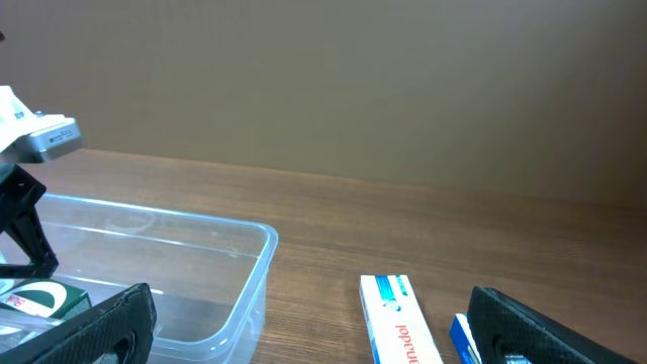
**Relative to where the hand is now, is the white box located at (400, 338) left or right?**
I'm going with right.

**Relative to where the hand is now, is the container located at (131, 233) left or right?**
I'm going with left.

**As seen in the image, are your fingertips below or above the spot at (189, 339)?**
The fingertips appear above the spot at (189, 339) in the image.

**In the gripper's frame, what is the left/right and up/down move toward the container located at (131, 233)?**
Go 7.0 in left and 4.0 in down.

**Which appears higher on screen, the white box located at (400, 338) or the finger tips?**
The finger tips are higher in the camera image.

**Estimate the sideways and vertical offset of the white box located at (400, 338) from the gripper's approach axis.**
It's 2.7 in right and 6.8 in down.

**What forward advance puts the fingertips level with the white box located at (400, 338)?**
About 5.2 in, forward only.

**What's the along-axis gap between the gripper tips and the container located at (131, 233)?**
It's 7.3 in.

